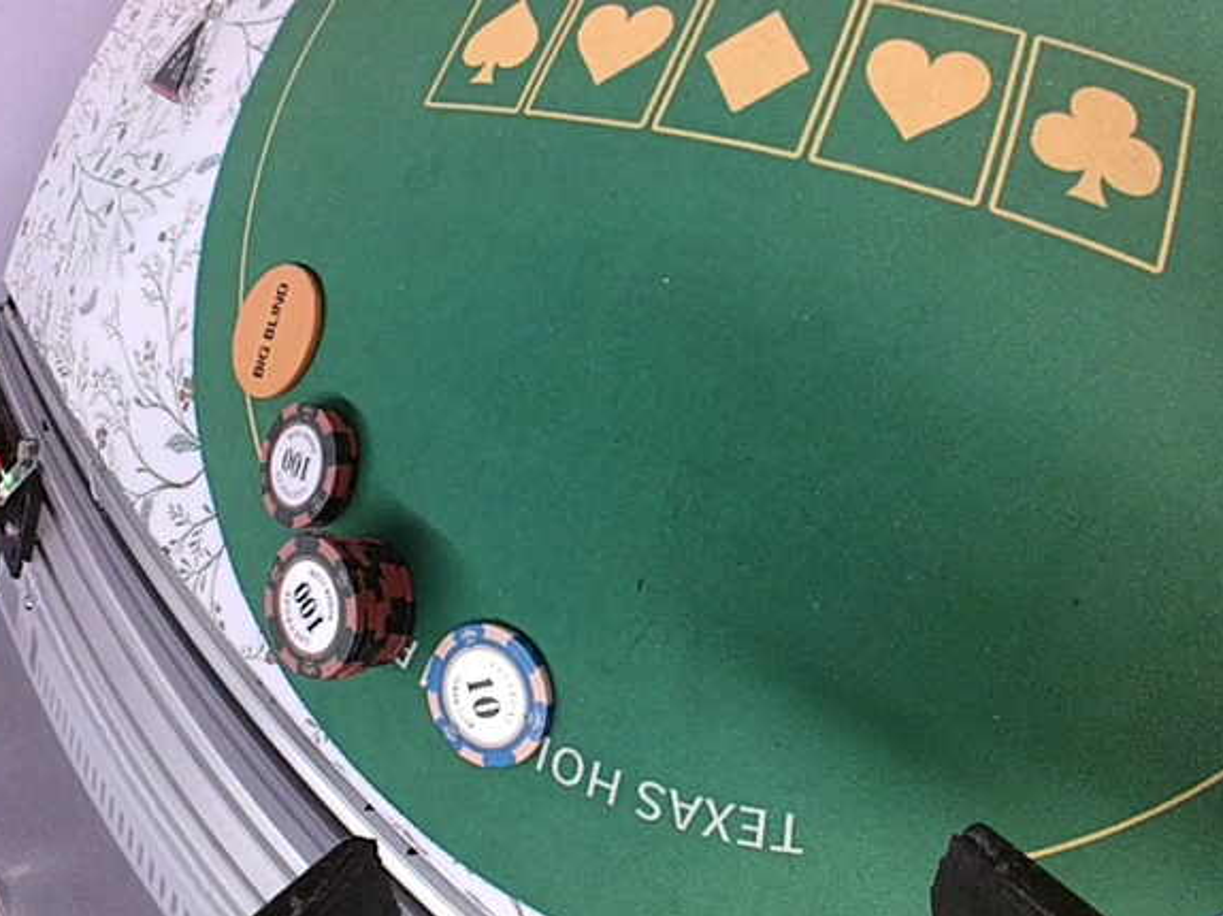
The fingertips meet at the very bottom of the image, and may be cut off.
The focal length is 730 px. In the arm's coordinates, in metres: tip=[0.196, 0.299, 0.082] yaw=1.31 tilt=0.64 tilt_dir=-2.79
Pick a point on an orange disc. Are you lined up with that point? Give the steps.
Orange disc: pixel (280, 324)
Spot straight below the gripper: (785, 753)
Gap right in the image ≈ -0.168 m
Gap up in the image ≈ 0.128 m
Image right, in the arm's axes = (cos(yaw), sin(yaw)) = (cos(1.31), sin(1.31)) = (0.258, 0.966)
Image up, in the arm's axes = (-sin(yaw), cos(yaw)) = (-0.966, 0.258)
Move = gap right · image right + gap up · image up = -0.168 · (0.258, 0.966) + 0.128 · (-0.966, 0.258) = (-0.167, -0.129) m
Target = tip + move = (0.196, 0.299) + (-0.167, -0.129) = (0.029, 0.170) m
Length of the move = √((-0.167)² + (-0.129)²) = 0.211 m
Lined up (within 0.02 m)? 0.211 ≥ 0.02, so no
